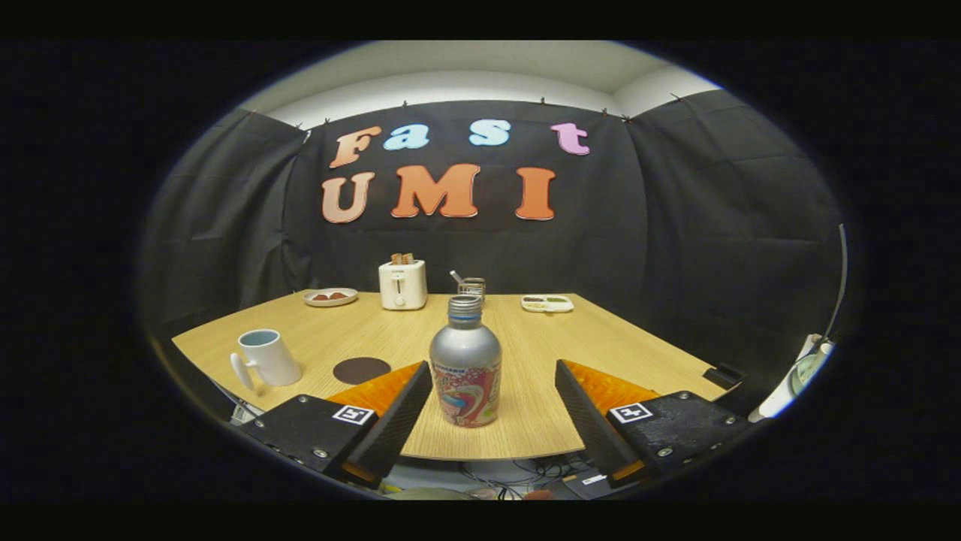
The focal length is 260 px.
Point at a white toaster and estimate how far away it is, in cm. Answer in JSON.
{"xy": [402, 283], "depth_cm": 64.1}
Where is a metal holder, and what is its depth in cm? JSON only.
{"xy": [472, 287], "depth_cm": 71.1}
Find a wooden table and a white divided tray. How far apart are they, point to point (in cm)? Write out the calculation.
Wooden table: pixel (570, 346), depth ~ 41.1 cm
White divided tray: pixel (547, 303), depth ~ 72.3 cm
Offset across the image ~ 6.9 cm
Depth offset = 72.3 - 41.1 = 31.2 cm
Straight-line distance = sqrt(offset across the image**2 + depth offset**2) = sqrt(6.9**2 + 31.2**2) = 32.0 cm
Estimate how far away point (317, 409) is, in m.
0.060
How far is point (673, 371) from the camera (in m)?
0.258
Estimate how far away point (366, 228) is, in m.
0.976
